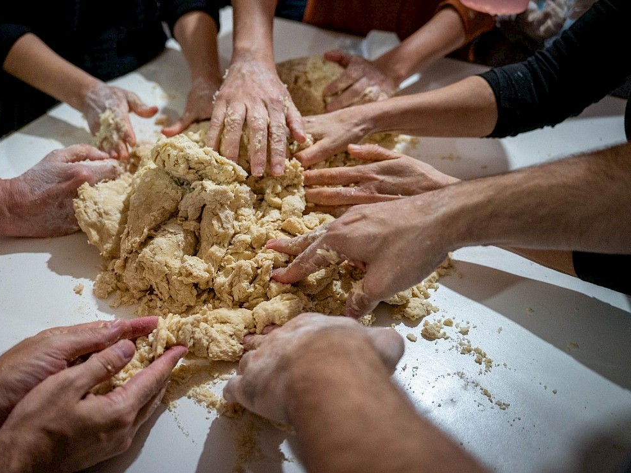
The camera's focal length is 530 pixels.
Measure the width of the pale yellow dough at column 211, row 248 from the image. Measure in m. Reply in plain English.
roughly 0.370m
